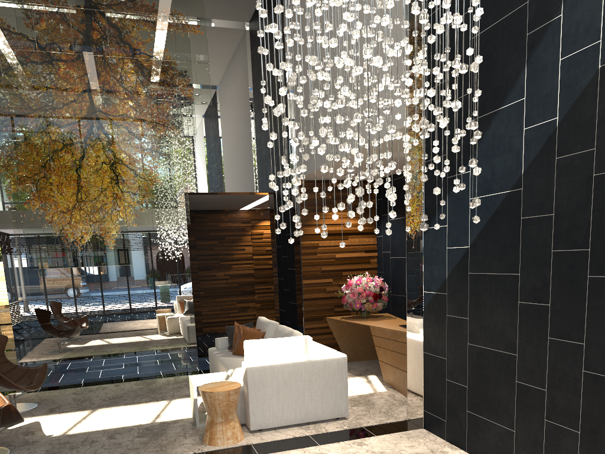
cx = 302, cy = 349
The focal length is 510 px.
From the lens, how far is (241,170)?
8.68 metres

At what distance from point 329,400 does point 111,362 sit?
486 centimetres

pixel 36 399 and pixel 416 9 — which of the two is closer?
pixel 416 9

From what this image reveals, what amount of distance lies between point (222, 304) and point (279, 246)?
3411 millimetres

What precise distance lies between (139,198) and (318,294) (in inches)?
118

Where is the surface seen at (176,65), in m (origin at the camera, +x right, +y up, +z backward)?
(-1.80, 4.06, -7.28)

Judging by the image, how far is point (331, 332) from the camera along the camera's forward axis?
26.9 ft

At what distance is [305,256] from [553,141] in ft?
16.4

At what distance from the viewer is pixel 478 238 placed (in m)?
3.82

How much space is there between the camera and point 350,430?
4.90 metres

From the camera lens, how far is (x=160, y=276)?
854 centimetres

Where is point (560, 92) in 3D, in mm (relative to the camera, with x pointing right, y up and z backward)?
(1516, 1509, -2994)

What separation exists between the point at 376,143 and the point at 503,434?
225 centimetres

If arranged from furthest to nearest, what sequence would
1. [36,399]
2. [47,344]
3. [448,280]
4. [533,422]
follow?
1. [47,344]
2. [36,399]
3. [448,280]
4. [533,422]

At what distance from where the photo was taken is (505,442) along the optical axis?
12.3ft

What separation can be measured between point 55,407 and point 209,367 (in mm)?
2483

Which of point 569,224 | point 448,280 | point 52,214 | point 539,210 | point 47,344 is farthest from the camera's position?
point 47,344

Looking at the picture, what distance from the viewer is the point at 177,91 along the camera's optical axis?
7336mm

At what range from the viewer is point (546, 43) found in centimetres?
306

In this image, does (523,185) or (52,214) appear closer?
(523,185)

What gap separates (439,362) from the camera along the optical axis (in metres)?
4.48

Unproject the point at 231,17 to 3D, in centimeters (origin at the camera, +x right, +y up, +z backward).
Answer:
(-115, 538, -826)

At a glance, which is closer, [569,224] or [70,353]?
[569,224]
